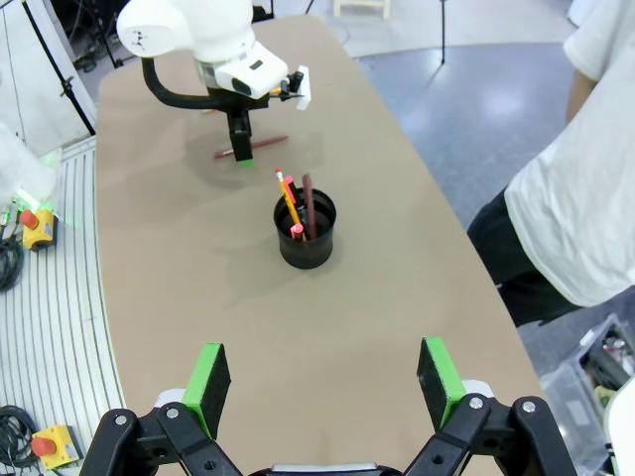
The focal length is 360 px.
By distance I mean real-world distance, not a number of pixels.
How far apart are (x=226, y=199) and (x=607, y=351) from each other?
63.29 inches

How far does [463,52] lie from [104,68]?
106.06 inches

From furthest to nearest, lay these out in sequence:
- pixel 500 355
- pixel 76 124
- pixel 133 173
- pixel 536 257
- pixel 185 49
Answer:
pixel 76 124
pixel 536 257
pixel 133 173
pixel 500 355
pixel 185 49

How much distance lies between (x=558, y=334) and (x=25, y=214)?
2027 mm

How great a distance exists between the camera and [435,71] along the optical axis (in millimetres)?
2122

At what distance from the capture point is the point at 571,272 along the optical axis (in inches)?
23.91

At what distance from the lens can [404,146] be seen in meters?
0.643

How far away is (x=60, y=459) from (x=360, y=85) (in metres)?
0.967

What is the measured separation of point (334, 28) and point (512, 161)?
5.122 feet

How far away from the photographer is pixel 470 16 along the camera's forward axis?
2.489 metres

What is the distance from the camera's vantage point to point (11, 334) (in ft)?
1.993

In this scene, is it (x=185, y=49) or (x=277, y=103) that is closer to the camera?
(x=185, y=49)

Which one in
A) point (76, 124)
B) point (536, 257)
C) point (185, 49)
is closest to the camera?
point (185, 49)

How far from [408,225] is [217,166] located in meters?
0.350

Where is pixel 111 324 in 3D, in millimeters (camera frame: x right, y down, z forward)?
(-327, 121, 500)

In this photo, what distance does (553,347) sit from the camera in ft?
4.549

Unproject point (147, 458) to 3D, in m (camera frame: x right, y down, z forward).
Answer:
(-0.052, 0.065, 0.089)

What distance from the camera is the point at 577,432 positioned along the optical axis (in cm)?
114.9

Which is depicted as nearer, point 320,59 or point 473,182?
point 320,59

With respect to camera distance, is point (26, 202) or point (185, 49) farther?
point (26, 202)

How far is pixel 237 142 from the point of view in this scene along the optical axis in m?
0.524

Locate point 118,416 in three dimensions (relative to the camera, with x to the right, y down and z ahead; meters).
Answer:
(-0.060, 0.051, 0.088)

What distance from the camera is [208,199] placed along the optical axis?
1.947 feet
